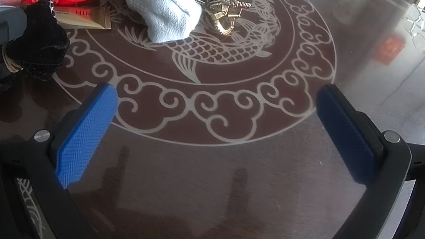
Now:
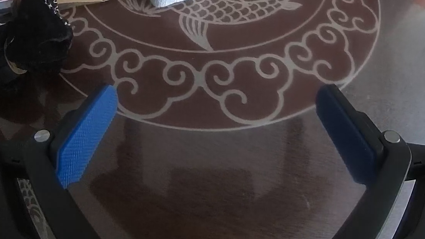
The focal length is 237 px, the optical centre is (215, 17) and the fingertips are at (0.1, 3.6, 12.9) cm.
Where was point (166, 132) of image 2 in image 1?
[162, 145]
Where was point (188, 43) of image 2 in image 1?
[180, 75]
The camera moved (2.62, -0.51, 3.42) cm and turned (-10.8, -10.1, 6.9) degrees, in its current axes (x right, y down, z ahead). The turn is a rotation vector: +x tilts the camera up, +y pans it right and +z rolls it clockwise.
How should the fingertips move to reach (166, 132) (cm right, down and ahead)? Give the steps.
Same point in image 1: (162, 145)
Lens distortion: large, but it mostly cancels out here
Corrected for the turn = (162, 145) rotated by (10.8, 10.1, -6.9) degrees = (219, 93)
Disparity in x = 219 − 166 = 53 px
Pixels from centre = 219 − 215 = 4 px
Depth = (focal length × move right − pixels from centre × move ahead) ÷ disparity = (237 × 2.62 − 4 × 3.42) ÷ 53 = (620.94 − 13.68) ÷ 53 = 607.26 ÷ 53 = 11.5 cm
Right of the camera ≈ -2.6 cm
Down from the camera ≈ 6.2 cm
Offset = (right, down, depth) − fingertips = (-2.6, 6.2, 11.5) − (0.1, 3.6, 12.9) = (-2.7, 2.6, -1.4) cm
Between the fingers? no
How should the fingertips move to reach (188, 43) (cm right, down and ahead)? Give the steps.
Same point in image 1: (180, 75)
Lens distortion: small
Corrected for the turn = (180, 75) rotated by (10.8, 10.1, -6.9) degrees = (227, 30)
Disparity in x = 227 − 188 = 39 px
Pixels from centre = 227 − 215 = 12 px
Depth = (focal length × move right − pixels from centre × move ahead) ÷ disparity = (237 × 2.62 − 12 × 3.42) ÷ 39 = (620.94 − 41.04) ÷ 39 = 579.9 ÷ 39 = 14.9 cm
Right of the camera = (x − centre x) × depth ÷ focal length = (188 − 215) × 14.9 ÷ 237 = -1.7 cm
Down from the camera = (y − centre y) × depth ÷ focal length = (43 − 17) × 14.9 ÷ 237 = 1.6 cm
Offset = (right, down, depth) − fingertips = (-1.7, 1.6, 14.9) − (0.1, 3.6, 12.9) = (-1.8, -2.0, 2.0) cm
Between the fingers? no
